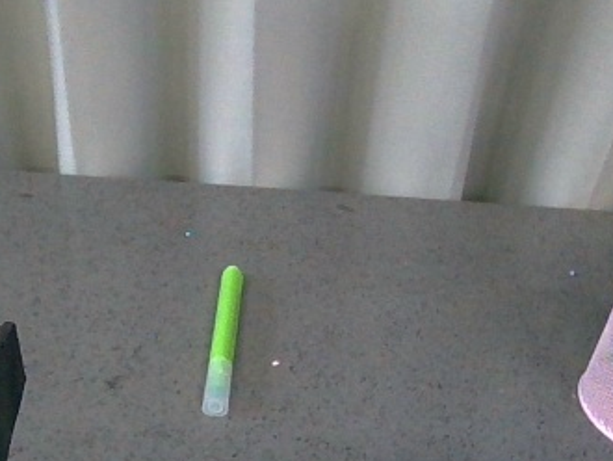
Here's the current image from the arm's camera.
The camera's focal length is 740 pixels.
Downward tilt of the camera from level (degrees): 33
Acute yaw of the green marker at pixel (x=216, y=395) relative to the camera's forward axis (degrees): 4
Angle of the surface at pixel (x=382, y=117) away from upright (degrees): 4
